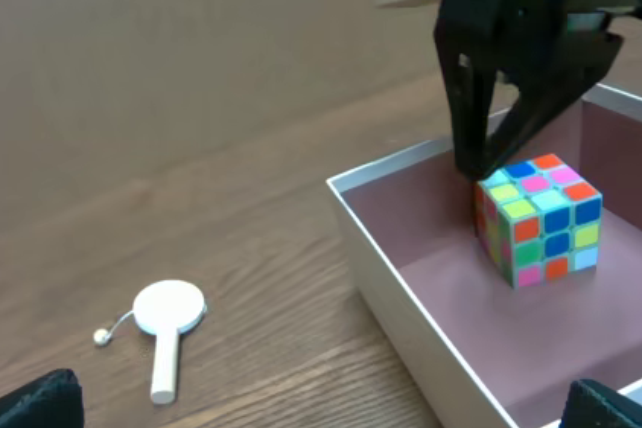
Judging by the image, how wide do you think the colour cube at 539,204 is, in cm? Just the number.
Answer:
7.7
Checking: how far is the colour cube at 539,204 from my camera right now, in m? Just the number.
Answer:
0.284
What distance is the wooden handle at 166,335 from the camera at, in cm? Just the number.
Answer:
33.3
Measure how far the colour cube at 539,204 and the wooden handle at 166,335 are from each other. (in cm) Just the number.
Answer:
25.1
